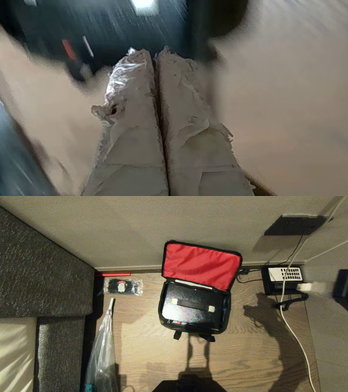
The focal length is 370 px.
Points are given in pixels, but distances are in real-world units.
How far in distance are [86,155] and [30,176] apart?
0.182m

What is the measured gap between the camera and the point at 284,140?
620 millimetres

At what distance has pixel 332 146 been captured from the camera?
1.957ft

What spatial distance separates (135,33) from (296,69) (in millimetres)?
254

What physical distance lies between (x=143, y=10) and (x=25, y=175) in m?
0.623

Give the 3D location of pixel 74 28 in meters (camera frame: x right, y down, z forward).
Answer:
(-0.132, -0.091, 0.478)

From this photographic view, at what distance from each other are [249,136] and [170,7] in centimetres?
30.5

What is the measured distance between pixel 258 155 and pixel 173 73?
0.568m

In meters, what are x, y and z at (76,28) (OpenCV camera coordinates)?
(-0.128, -0.090, 0.476)

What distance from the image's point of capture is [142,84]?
0.101 metres

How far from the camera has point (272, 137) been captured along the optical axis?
624mm

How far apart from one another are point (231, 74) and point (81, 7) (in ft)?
0.860

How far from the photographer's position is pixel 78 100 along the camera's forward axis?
2.422 ft

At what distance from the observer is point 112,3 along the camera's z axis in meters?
0.432

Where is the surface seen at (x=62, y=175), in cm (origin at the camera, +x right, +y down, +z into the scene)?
(-26.4, 18.4, 86.7)

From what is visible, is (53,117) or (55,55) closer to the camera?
(55,55)

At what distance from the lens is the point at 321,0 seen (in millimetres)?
513

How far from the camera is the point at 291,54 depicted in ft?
1.829

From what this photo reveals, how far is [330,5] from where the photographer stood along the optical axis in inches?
20.15

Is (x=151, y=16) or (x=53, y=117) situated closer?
(x=151, y=16)
